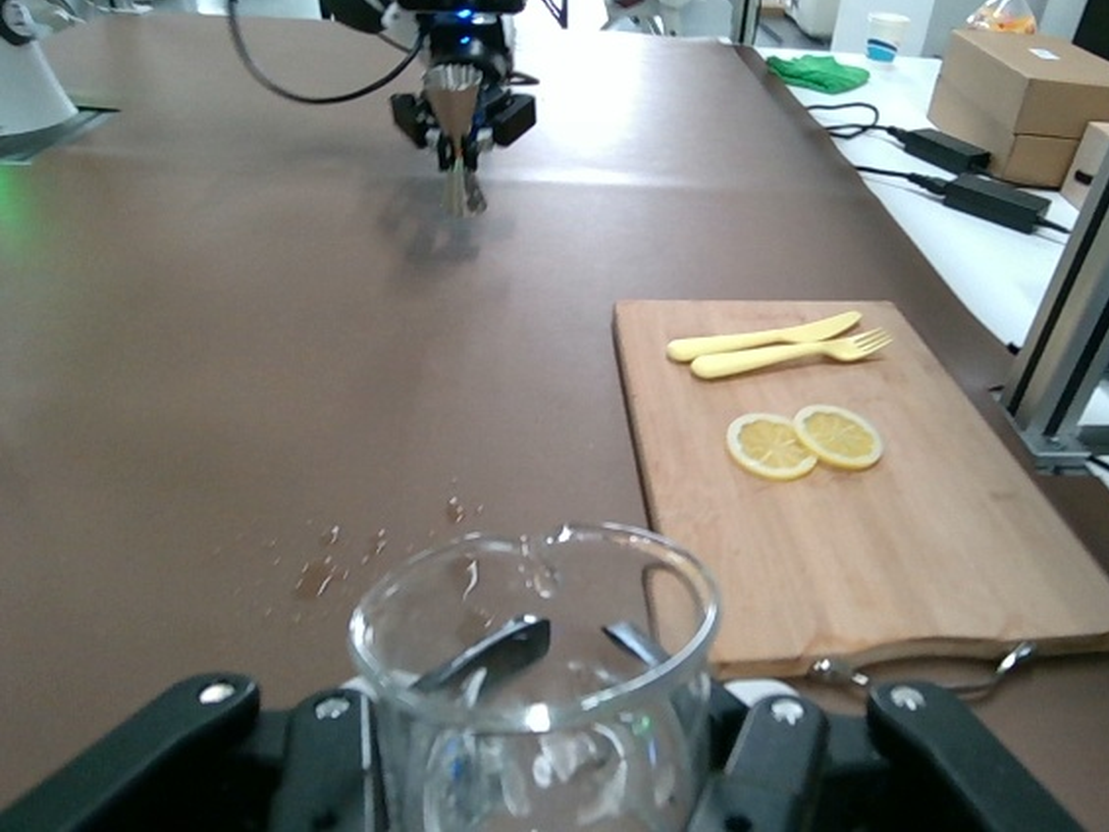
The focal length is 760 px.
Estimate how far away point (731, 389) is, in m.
0.524
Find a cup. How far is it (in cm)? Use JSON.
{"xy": [534, 672], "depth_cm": 14.6}
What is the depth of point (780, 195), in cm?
86.8
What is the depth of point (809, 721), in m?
0.108
